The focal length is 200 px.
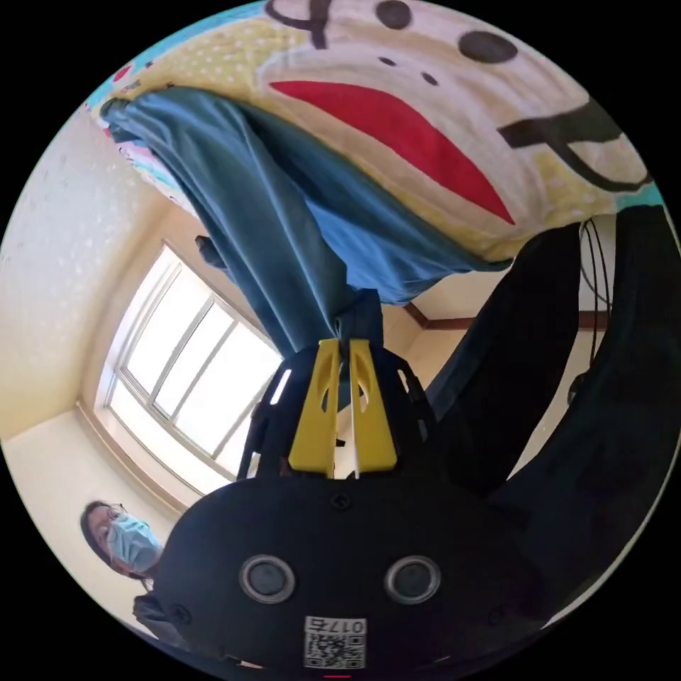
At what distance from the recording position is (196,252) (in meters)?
1.062

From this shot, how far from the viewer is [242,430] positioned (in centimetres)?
149.0

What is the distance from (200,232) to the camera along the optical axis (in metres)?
1.033

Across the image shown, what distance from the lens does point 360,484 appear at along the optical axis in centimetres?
4.8

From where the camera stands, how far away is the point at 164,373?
1.270 m
